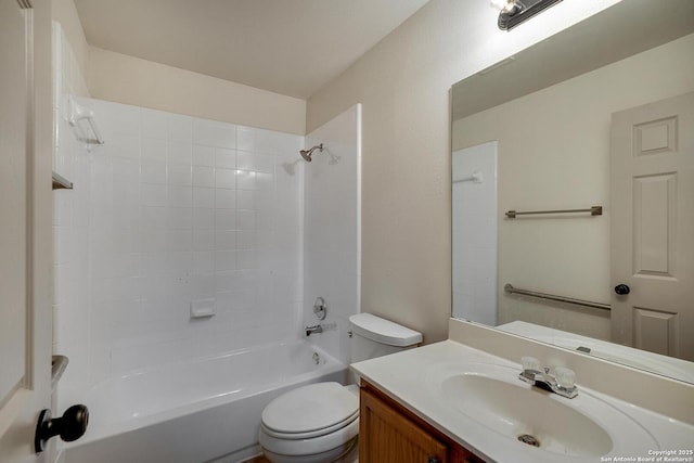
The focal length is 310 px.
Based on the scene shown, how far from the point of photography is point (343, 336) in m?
2.05

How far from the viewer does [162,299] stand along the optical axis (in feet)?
6.83

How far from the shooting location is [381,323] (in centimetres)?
160

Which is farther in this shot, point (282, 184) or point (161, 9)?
point (282, 184)

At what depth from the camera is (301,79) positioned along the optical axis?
227cm

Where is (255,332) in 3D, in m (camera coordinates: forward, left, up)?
(2.39, 0.71, -0.79)

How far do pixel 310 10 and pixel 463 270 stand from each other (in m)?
1.46

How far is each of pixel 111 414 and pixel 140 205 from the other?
125 centimetres

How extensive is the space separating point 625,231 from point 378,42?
1534 mm

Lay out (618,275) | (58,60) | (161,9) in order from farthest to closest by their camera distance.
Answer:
(161,9) → (58,60) → (618,275)

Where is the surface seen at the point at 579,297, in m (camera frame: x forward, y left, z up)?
(0.96, -0.73, -0.21)

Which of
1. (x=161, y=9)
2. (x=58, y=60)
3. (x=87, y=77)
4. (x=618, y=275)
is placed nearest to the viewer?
(x=618, y=275)

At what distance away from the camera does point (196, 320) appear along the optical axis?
219 cm

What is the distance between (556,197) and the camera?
102 centimetres

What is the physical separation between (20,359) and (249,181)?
2.01 metres

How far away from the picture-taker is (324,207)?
229 centimetres

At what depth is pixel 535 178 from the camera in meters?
1.08

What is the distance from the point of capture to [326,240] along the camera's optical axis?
2.27m

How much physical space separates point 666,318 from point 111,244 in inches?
102

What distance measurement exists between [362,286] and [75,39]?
203 cm

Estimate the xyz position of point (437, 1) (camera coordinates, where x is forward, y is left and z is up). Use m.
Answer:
(1.39, -0.41, 1.04)

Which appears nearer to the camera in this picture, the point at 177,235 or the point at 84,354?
the point at 84,354

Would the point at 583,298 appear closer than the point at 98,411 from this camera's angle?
Yes
